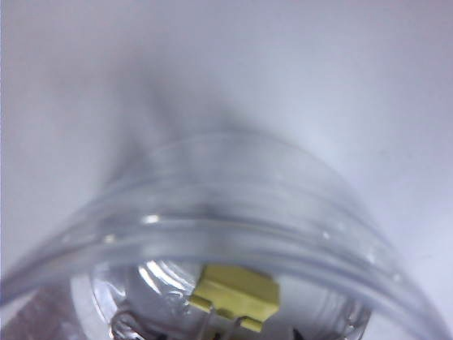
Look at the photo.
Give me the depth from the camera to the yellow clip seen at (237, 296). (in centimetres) 11.2 cm
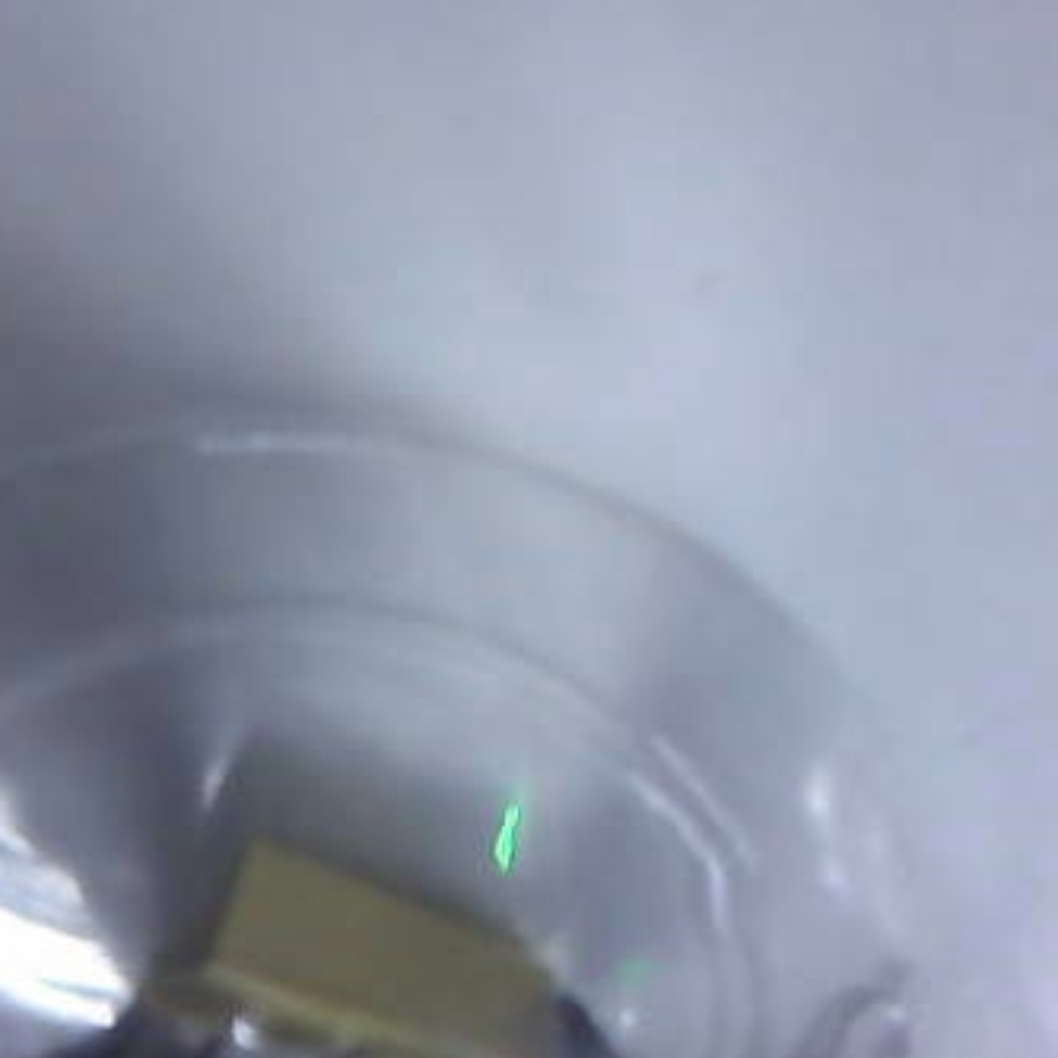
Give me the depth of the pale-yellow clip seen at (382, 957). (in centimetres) 10.0 cm
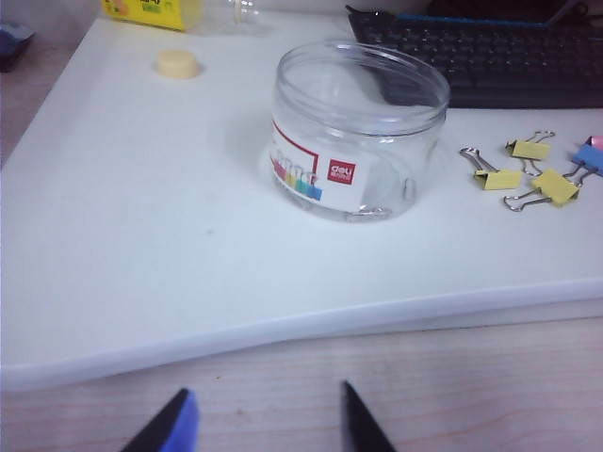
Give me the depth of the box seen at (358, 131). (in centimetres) 21.2 cm
